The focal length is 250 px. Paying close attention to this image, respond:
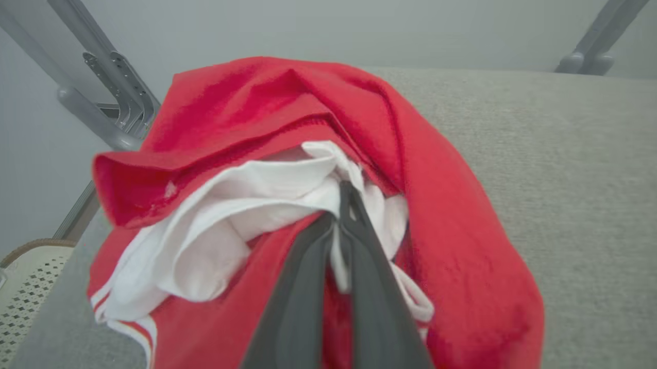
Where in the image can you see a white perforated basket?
[24, 277]

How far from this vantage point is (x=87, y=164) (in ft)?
1.687

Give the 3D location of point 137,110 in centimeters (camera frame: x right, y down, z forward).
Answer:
(-48.9, -18.9, 62.4)

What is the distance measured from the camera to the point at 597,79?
218 mm

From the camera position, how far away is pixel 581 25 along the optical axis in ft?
1.276

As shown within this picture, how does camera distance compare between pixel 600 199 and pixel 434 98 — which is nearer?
pixel 600 199

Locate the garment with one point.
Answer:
(452,215)

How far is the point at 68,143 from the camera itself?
18.52 inches

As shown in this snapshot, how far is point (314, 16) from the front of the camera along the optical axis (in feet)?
1.431

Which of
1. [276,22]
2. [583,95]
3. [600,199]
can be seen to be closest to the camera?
[600,199]

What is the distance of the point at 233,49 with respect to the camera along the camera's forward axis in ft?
1.669

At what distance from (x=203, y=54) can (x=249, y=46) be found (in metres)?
0.113

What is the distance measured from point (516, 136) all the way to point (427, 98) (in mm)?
71

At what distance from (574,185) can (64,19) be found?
78.4cm

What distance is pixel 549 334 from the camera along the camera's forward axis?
11.0 centimetres

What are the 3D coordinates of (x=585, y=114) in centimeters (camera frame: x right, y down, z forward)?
(20.3, -5.5, 18.6)

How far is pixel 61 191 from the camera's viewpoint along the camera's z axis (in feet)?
1.538

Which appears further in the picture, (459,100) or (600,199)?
(459,100)

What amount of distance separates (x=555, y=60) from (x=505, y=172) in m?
0.484
